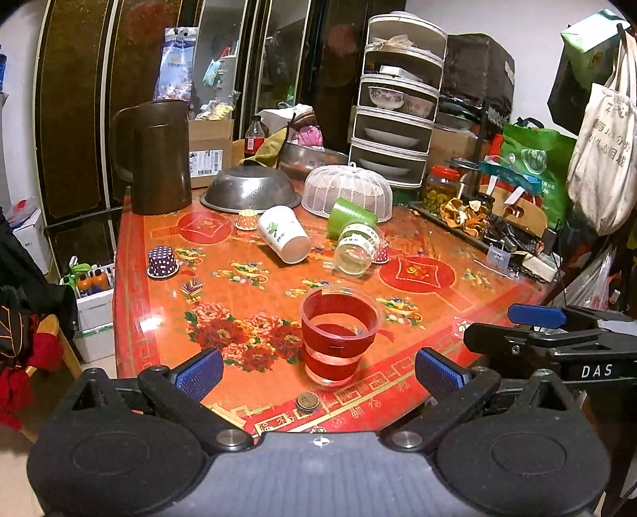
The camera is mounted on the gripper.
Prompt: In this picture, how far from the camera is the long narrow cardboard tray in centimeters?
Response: Not in frame.

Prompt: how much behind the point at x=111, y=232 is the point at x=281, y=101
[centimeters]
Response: 18.9cm.

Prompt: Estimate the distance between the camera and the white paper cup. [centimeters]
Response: 44.4cm.

